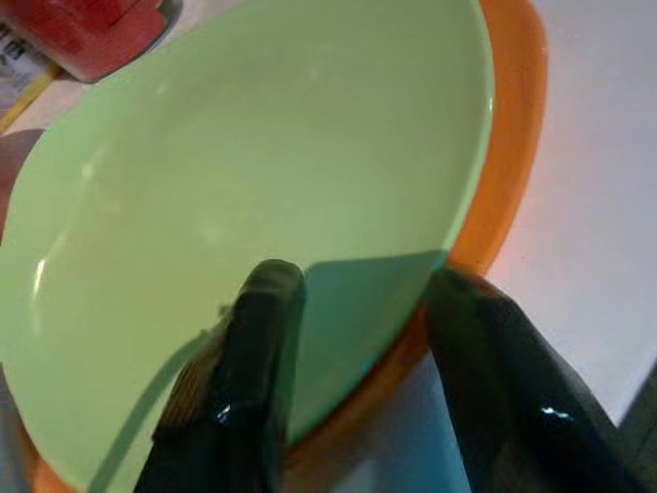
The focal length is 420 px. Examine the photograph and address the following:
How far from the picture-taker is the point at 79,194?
0.676 ft

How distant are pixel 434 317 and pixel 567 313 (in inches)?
1.61

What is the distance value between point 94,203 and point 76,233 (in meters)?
0.017

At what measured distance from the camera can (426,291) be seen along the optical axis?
0.095 meters

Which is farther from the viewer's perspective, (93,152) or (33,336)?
(93,152)

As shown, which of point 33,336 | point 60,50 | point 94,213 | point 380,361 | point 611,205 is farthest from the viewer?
point 60,50

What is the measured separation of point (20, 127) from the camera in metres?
0.342

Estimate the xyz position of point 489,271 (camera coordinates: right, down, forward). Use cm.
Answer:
(4.2, 0.7, 11.0)

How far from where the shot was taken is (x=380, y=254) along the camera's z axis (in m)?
0.108

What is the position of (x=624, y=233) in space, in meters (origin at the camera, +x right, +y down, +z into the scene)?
(0.078, -0.003, 0.110)

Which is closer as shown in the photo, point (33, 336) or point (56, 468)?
point (56, 468)

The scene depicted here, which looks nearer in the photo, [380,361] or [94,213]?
[380,361]

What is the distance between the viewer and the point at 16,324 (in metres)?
0.164

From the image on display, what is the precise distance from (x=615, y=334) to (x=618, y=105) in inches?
2.81

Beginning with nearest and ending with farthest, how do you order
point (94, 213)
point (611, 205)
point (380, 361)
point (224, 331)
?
point (224, 331)
point (380, 361)
point (611, 205)
point (94, 213)

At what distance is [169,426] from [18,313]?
0.149 meters

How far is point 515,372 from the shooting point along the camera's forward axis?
0.205ft

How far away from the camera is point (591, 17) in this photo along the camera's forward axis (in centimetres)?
13.9

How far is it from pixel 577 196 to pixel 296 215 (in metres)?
0.083

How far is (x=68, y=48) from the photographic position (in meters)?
0.293

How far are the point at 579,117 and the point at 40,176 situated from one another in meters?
0.231

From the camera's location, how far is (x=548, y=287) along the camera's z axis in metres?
0.110

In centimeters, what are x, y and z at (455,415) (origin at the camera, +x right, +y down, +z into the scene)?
(2.5, 3.3, 8.2)
